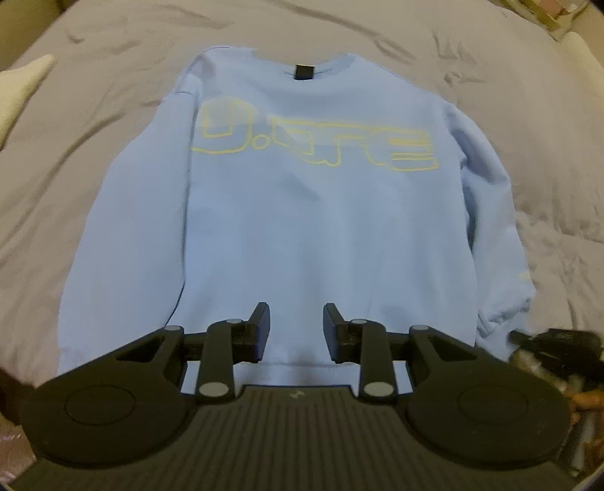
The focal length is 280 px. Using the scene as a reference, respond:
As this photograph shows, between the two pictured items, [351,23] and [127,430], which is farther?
[351,23]

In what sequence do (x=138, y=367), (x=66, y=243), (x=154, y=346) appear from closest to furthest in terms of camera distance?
(x=138, y=367) → (x=154, y=346) → (x=66, y=243)

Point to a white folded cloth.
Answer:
(23, 83)

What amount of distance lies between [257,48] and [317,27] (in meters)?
0.12

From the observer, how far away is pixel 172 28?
326 mm

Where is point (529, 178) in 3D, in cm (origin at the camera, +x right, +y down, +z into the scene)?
(36.6, -11.5, 33.6)

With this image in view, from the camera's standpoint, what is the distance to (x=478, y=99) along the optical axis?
0.37m

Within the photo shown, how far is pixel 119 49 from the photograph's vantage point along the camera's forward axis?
30.6 centimetres

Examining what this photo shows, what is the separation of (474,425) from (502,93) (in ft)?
1.96

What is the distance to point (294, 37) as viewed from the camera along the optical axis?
0.35m

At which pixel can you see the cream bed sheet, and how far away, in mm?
(94, 94), 281 mm

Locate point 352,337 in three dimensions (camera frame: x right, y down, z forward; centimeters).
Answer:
(1.9, 3.3, 10.3)

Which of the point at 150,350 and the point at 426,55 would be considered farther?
the point at 426,55

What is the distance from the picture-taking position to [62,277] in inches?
8.60

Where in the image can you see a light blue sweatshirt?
(321, 226)

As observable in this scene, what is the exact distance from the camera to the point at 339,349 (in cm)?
10.1

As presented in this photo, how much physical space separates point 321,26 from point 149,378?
20.04 inches

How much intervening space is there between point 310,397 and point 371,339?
3.7 centimetres

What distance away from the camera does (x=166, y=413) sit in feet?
0.16

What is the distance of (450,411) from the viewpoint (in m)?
0.05
